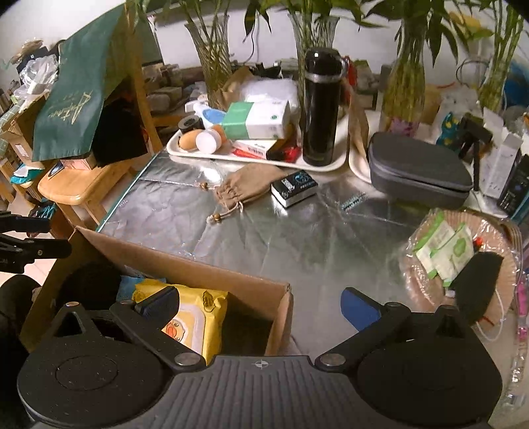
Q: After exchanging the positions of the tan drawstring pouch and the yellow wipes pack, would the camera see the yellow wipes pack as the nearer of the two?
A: no
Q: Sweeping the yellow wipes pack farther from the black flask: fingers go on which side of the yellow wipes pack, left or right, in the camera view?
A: right
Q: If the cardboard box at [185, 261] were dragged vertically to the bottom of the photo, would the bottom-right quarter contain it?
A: no
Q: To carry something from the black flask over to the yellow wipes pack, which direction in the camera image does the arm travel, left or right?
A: left
